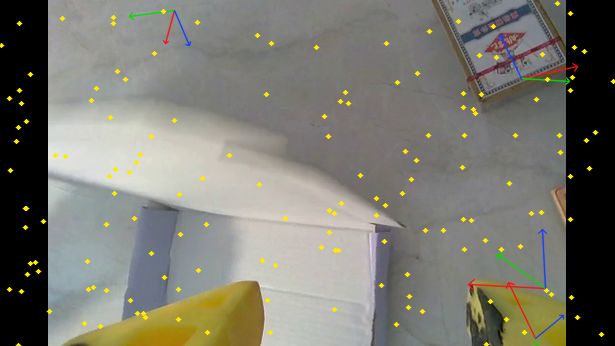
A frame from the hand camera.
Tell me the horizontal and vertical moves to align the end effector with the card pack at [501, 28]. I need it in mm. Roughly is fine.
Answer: Right by 90 millimetres, up by 37 millimetres
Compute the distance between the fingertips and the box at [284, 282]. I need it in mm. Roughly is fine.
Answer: About 210 millimetres
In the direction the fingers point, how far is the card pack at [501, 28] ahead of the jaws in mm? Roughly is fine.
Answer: About 189 millimetres
